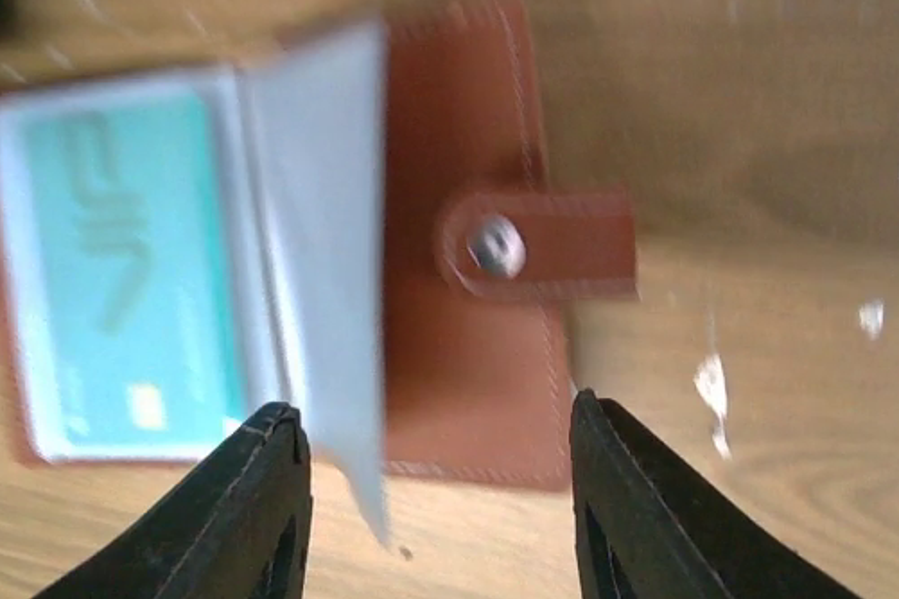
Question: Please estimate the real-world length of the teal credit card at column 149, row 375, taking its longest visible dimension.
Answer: 9.0 cm

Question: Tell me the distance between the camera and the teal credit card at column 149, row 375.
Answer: 17.5 cm

